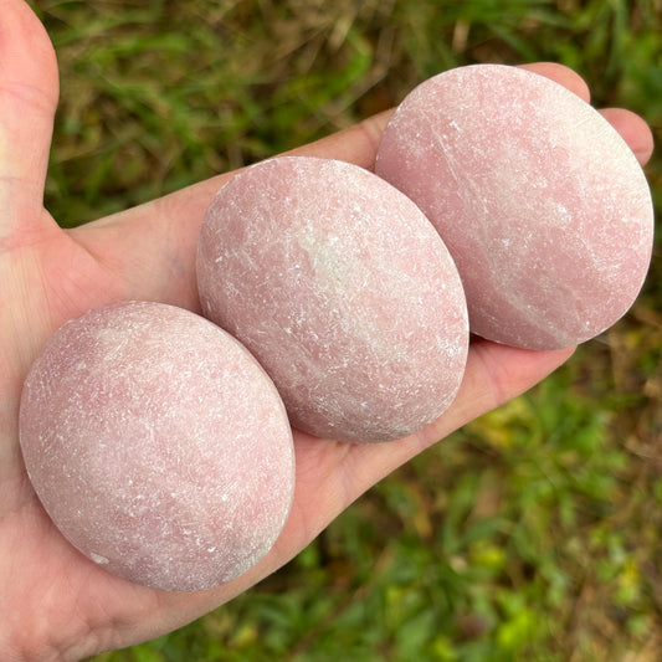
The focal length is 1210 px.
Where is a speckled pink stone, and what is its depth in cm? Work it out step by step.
Position in the image: (157, 446)
Edges: (67, 324), (246, 568)
Size in pixels = √((246 − 67)² + (568 − 324)²) = 303 px
Actual size ≈ 6.6 cm
Distance = focal length × actual size ÷ size in pixels = 1210 × 6.6 ÷ 303 = 26.4 cm
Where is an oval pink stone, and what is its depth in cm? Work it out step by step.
Position in the image: (337, 296)
Edges: (237, 174), (434, 417)
Size in pixels = √((434 − 237)² + (417 − 174)²) = 313 px
Actual size ≈ 7.1 cm
Distance = focal length × actual size ÷ size in pixels = 1210 × 7.1 ÷ 313 = 27.4 cm
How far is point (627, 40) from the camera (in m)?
0.380
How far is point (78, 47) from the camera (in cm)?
36.1
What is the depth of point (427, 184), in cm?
28.9
